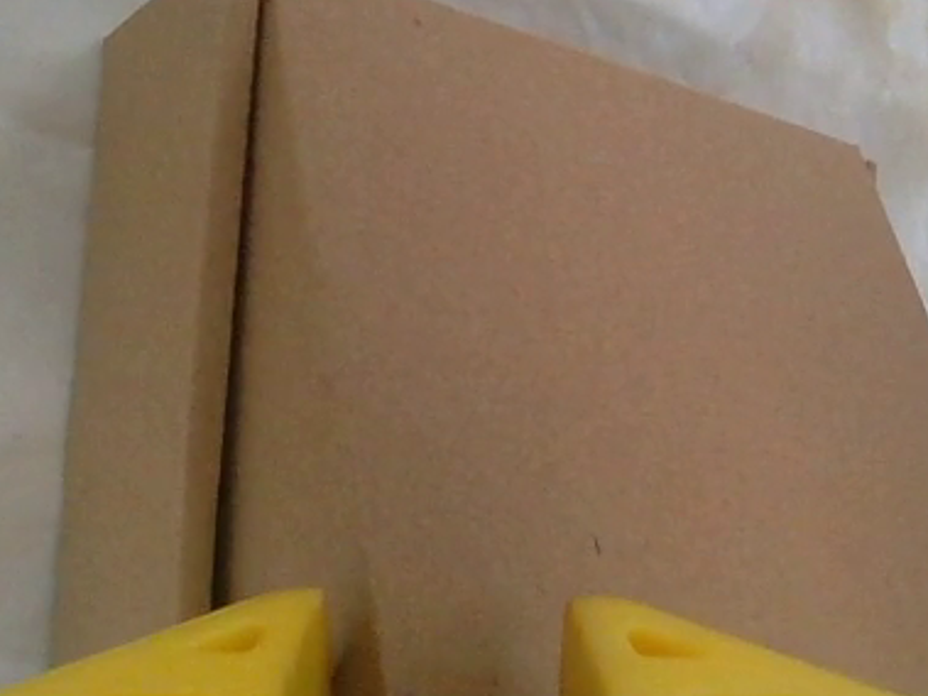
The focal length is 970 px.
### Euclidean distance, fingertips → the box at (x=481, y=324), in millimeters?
38 millimetres.

